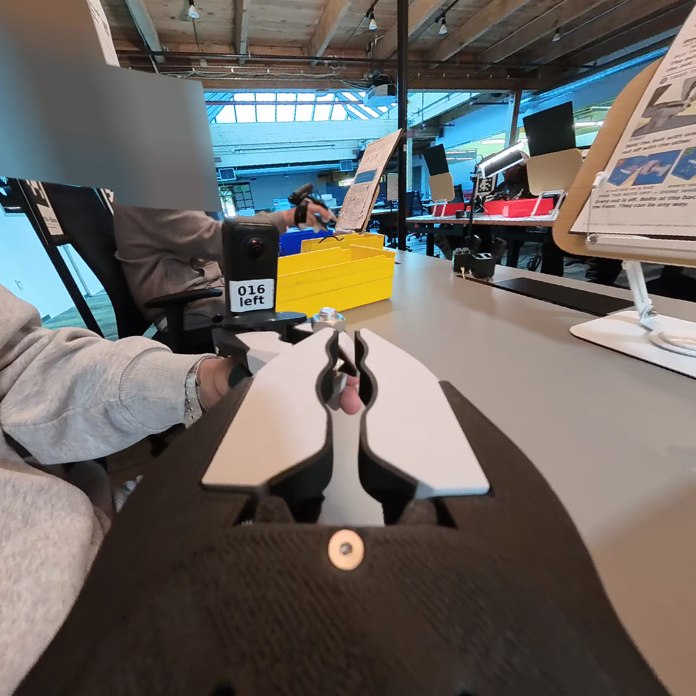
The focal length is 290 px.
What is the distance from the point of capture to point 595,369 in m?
0.36

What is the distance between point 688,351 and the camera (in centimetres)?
36.0

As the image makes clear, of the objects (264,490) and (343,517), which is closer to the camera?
(264,490)

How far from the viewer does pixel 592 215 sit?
0.38 m

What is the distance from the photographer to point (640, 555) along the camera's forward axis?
180 mm

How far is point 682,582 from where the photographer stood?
0.17m

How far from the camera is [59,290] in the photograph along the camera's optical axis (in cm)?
365.9

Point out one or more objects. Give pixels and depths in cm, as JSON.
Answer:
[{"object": "nut", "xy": [327, 320], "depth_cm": 14.9}, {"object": "seated person", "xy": [162, 244], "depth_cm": 83.0}, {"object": "document stand", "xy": [640, 150], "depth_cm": 34.9}]

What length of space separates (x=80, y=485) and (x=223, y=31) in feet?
20.89

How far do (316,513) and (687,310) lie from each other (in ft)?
2.17

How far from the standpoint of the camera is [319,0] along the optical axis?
12.834ft

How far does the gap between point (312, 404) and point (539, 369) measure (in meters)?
0.38

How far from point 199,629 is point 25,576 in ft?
0.81

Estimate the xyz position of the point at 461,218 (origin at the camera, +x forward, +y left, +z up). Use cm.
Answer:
(241.2, -93.9, 106.8)

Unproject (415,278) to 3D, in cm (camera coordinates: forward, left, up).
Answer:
(83.1, -19.3, 19.6)

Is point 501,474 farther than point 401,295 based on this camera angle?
No

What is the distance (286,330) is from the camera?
0.24 meters

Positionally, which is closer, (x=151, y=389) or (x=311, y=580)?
(x=311, y=580)
